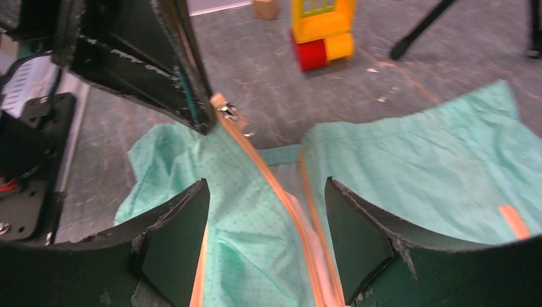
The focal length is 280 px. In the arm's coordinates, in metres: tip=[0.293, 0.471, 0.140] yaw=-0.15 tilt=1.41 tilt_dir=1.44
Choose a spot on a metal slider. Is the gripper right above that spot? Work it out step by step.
Metal slider: at (232, 114)
Spot straight below the gripper: (276, 232)
Error right in the image ≈ -0.021 m
Error up in the image ≈ 0.045 m
Image right, in the arm's axes = (cos(yaw), sin(yaw)) = (cos(-0.15), sin(-0.15)) = (0.989, -0.149)
Image up, in the arm's axes = (-sin(yaw), cos(yaw)) = (0.149, 0.989)
Move = error right × image right + error up × image up = -0.021 × (0.989, -0.149) + 0.045 × (0.149, 0.989) = (-0.014, 0.048) m
New position = tip + move = (0.293, 0.471) + (-0.014, 0.048) = (0.279, 0.519) m
Length of the move = √((-0.014)² + 0.048²) = 0.050 m
Lined up (within 0.02 m)? 0.050 ≥ 0.02, so no
